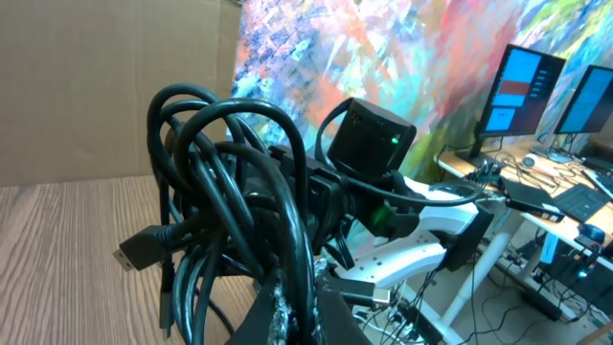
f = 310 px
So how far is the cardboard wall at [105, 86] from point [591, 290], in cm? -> 266.1
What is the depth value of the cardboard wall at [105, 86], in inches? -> 25.0
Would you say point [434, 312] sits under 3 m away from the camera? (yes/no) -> Yes.
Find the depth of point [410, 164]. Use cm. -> 137.2
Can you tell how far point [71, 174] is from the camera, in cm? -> 69.4
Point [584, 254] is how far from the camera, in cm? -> 96.3
